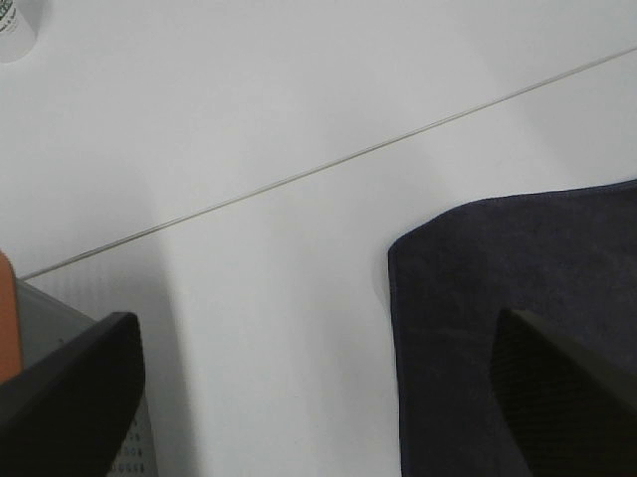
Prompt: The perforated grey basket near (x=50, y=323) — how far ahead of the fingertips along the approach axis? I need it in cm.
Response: 15.2 centimetres

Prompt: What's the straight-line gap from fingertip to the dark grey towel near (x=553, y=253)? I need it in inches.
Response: 12.9 inches

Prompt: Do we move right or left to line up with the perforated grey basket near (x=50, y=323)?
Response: left

